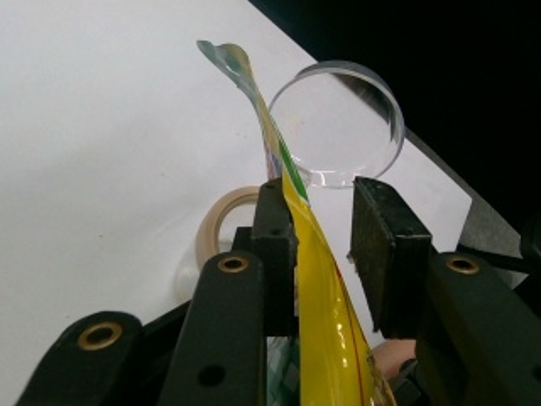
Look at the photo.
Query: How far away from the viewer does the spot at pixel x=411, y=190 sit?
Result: About 43.4 centimetres.
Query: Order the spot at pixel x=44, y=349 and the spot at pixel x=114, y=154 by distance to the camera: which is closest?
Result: The spot at pixel x=44, y=349.
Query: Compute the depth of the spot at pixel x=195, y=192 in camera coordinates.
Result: About 32.5 centimetres.
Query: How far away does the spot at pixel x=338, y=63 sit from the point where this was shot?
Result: About 19.3 centimetres.
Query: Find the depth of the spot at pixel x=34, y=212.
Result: About 26.8 centimetres.
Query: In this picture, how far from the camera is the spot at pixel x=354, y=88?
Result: About 19.4 centimetres.
